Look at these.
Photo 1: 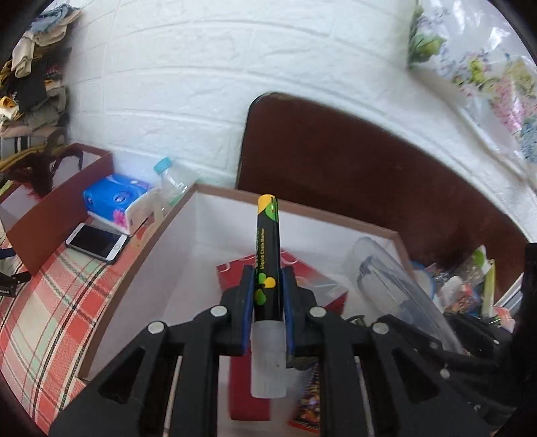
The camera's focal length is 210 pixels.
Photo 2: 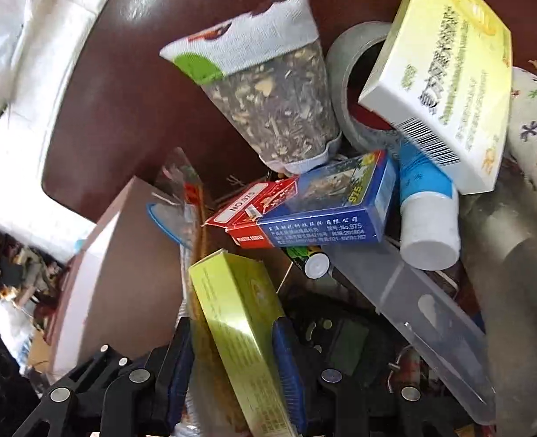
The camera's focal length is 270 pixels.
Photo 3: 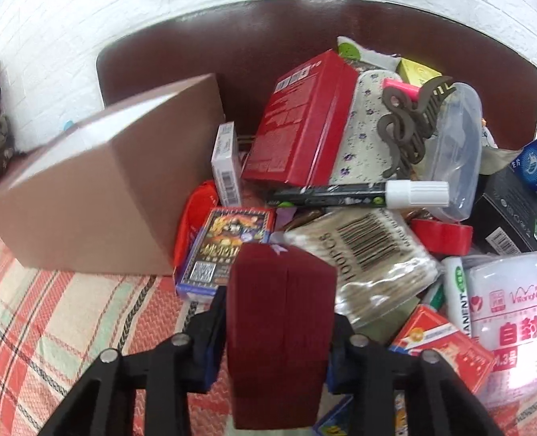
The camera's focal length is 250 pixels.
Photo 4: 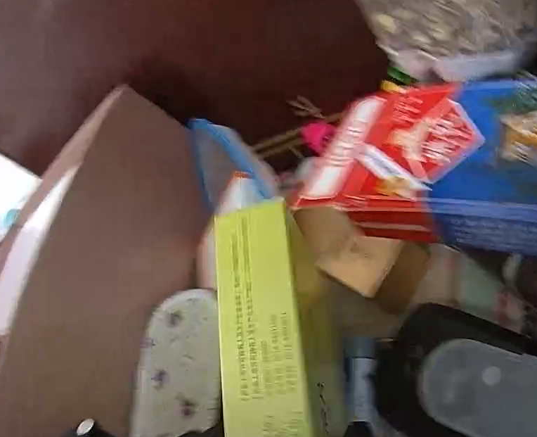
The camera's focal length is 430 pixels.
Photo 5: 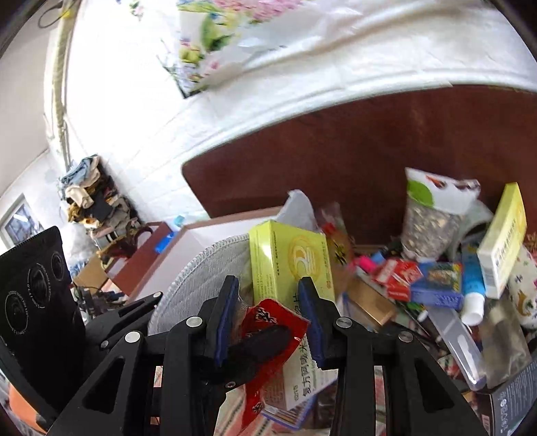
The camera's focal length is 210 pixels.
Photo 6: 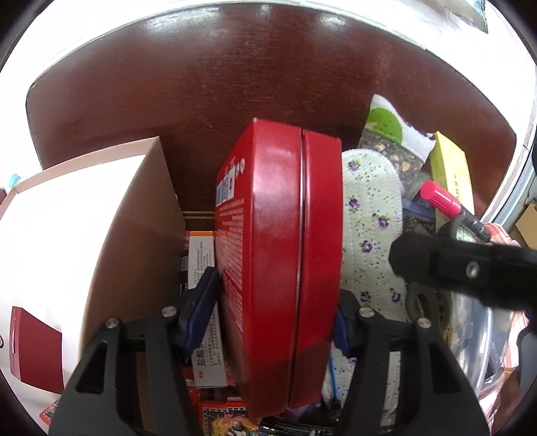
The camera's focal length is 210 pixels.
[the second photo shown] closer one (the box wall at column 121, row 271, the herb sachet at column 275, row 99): the herb sachet
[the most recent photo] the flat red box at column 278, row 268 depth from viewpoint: 6.6 centimetres
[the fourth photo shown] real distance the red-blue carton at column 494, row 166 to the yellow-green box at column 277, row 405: 8.5 centimetres
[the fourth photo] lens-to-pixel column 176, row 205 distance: 25.6 centimetres
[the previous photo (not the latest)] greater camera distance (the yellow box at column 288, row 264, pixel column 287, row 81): pixel column 287, row 81
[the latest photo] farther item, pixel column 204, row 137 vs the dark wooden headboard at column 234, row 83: pixel column 204, row 137
